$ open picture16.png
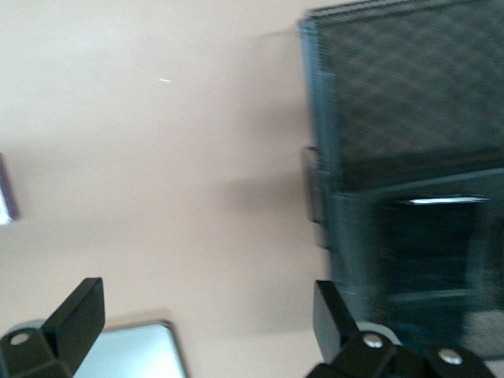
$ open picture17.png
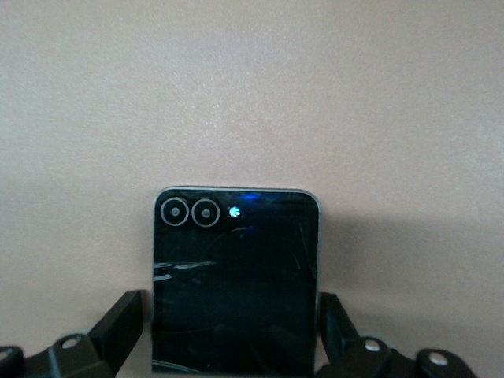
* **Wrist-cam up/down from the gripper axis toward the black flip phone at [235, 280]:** Up.
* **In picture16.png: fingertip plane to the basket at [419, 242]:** 11.8 cm.
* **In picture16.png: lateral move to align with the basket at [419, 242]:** Right: 15.9 cm.
